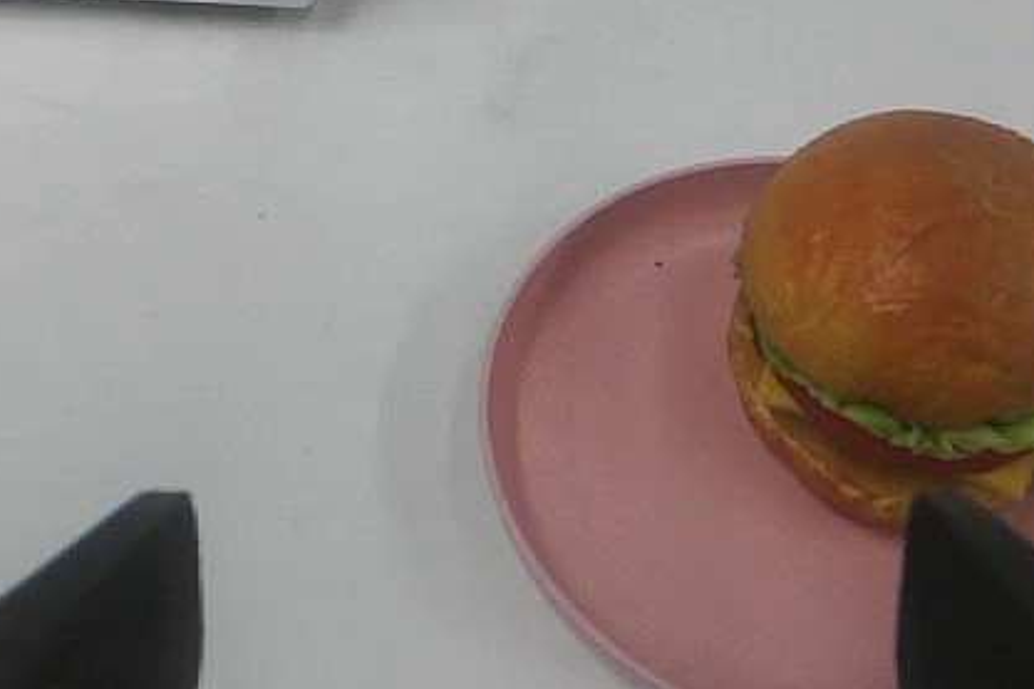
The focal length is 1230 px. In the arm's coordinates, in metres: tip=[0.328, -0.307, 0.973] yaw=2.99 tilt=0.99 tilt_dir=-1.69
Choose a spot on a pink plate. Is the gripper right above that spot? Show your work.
Pink plate: pixel (631, 479)
Spot straight below the gripper: below the picture
Gap right in the picture ~ 0.018 m
Gap up in the picture ~ 0.125 m
Picture right, in the arm's axes = (cos(yaw), sin(yaw)) = (cos(2.99), sin(2.99)) = (-0.989, 0.151)
Picture up, in the arm's axes = (-sin(yaw), cos(yaw)) = (-0.151, -0.989)
Move = gap right * picture right + gap up * picture up = 0.018 * (-0.989, 0.151) + 0.125 * (-0.151, -0.989) = (-0.037, -0.121) m
Goal = tip + move = (0.328, -0.307) + (-0.037, -0.121) = (0.291, -0.428) m
Length of the move = sqrt((-0.037)**2 + (-0.121)**2) = 0.127 m
Lined up (within 0.02 m)? 0.127 >= 0.02, so no
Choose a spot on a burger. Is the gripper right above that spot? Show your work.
Burger: pixel (926, 306)
Spot straight below the gripper: below the picture
Gap right in the picture ~ 0.091 m
Gap up in the picture ~ 0.127 m
Picture right, in the arm's axes = (cos(yaw), sin(yaw)) = (cos(2.99), sin(2.99)) = (-0.989, 0.151)
Picture up, in the arm's axes = (-sin(yaw), cos(yaw)) = (-0.151, -0.989)
Move = gap right * picture right + gap up * picture up = 0.091 * (-0.989, 0.151) + 0.127 * (-0.151, -0.989) = (-0.109, -0.112) m
Goal = tip + move = (0.328, -0.307) + (-0.109, -0.112) = (0.219, -0.419) m
Length of the move = sqrt((-0.109)**2 + (-0.112)**2) = 0.156 m
Lined up (within 0.02 m)? 0.156 >= 0.02, so no
